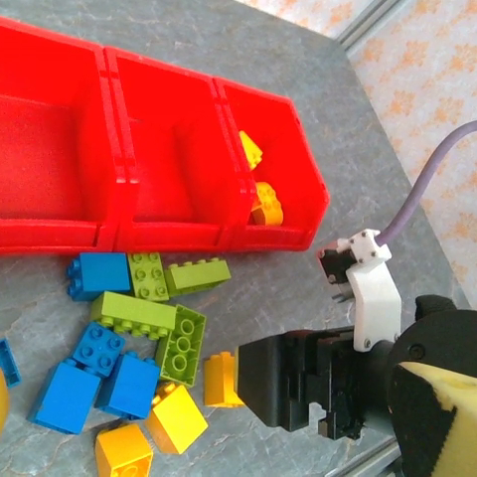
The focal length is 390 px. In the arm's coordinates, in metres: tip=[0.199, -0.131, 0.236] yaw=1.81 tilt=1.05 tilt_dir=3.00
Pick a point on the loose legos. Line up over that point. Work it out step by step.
Loose legos: at (137, 314)
Where the gripper would land: (17, 423)
Gap right in the picture ≈ 0.070 m
Gap up in the picture ≈ 0.080 m
Picture right, in the arm's axes = (cos(yaw), sin(yaw)) = (cos(1.81), sin(1.81)) = (-0.237, 0.972)
Picture up, in the arm's axes = (-sin(yaw), cos(yaw)) = (-0.972, -0.237)
Move = gap right × picture right + gap up × picture up = 0.070 × (-0.237, 0.972) + 0.080 × (-0.972, -0.237) = (-0.094, 0.049) m
Target = tip + move = (0.199, -0.131) + (-0.094, 0.049) = (0.105, -0.082) m
Length of the move = √((-0.094)² + 0.049²) = 0.106 m
Already lined up (within 0.02 m)? 0.106 ≥ 0.02, so no
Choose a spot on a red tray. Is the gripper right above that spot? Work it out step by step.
Red tray: at (27, 234)
Where the gripper would land: (17, 423)
Gap right in the picture ≈ -0.024 m, after correcting for the viewing angle (in raw pixels, the point is right of the landing spot)
Gap up in the picture ≈ 0.121 m
Picture right, in the arm's axes = (cos(yaw), sin(yaw)) = (cos(1.81), sin(1.81)) = (-0.237, 0.972)
Picture up, in the arm's axes = (-sin(yaw), cos(yaw)) = (-0.972, -0.237)
Move = gap right × picture right + gap up × picture up = -0.024 × (-0.237, 0.972) + 0.121 × (-0.972, -0.237) = (-0.112, -0.052) m
Target = tip + move = (0.199, -0.131) + (-0.112, -0.052) = (0.087, -0.183) m
Length of the move = √((-0.112)² + (-0.052)²) = 0.123 m
Lined up (within 0.02 m)? 0.123 ≥ 0.02, so no
